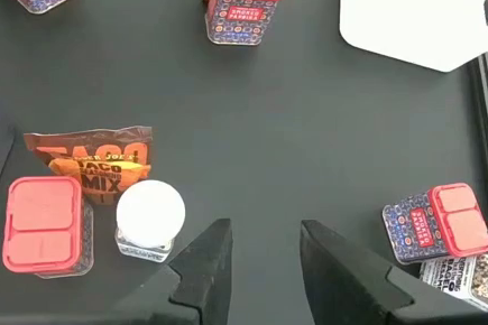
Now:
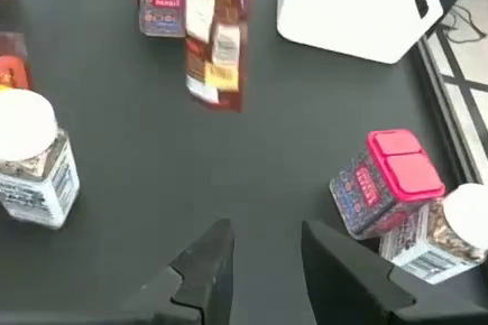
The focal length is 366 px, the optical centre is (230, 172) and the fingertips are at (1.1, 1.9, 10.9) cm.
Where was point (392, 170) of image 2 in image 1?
[450, 228]
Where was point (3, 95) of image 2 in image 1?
[140, 187]
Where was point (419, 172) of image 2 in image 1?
[472, 228]
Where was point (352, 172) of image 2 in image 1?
[408, 210]
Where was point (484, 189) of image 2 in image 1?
out of view
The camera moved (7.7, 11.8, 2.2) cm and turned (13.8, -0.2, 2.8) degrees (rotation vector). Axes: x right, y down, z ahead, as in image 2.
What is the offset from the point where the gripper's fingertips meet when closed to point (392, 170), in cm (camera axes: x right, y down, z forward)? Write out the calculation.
Same point in image 1: (450, 228)
Lens distortion: small
Without the rotation = (450, 228) rotated by (-13.8, 0.2, -2.8) degrees = (471, 312)
Disparity in y = 312 - 170 = 142 px
Pixels from centre = 312 - 172 = 140 px
Depth = (focal length · move down - pixels from centre · move ahead) / disparity = (366 · 11.8 - 140 · 2.2) / 142 = (4318.8 - 308) / 142 = 4010.8 / 142 = 28.2 cm
Right of the camera = (x - centre x) · depth / focal length = (392 - 230) · 28.2 / 366 = 12.5 cm
Down from the camera = (y - centre y) · depth / focal length = (170 - 172) · 28.2 / 366 = -0.2 cm
Offset = (right, down, depth) - fingertips = (12.5, -0.2, 28.2) - (1.1, 1.9, 10.9) = (11.4, -2.1, 17.3) cm
Would the fingertips close on that exact spot? no
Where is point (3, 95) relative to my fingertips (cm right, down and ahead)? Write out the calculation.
Same point in image 1: (140, 187)
Lens distortion: small
Without the rotation = (140, 187) rotated by (-13.8, 0.2, -2.8) degrees = (141, 283)
Disparity in y = 283 - 95 = 188 px
Pixels from centre = 283 - 172 = 111 px
Depth = (focal length · move down - pixels from centre · move ahead) / disparity = (366 · 11.8 - 111 · 2.2) / 188 = (4318.8 - 244.2) / 188 = 4074.6 / 188 = 21.7 cm
Right of the camera = (x - centre x) · depth / focal length = (3 - 230) · 21.7 / 366 = -13.5 cm
Down from the camera = (y - centre y) · depth / focal length = (95 - 172) · 21.7 / 366 = -4.6 cm
Offset = (right, down, depth) - fingertips = (-13.5, -4.6, 21.7) - (1.1, 1.9, 10.9) = (-14.6, -6.5, 10.8) cm
Would the fingertips close on that exact spot? no
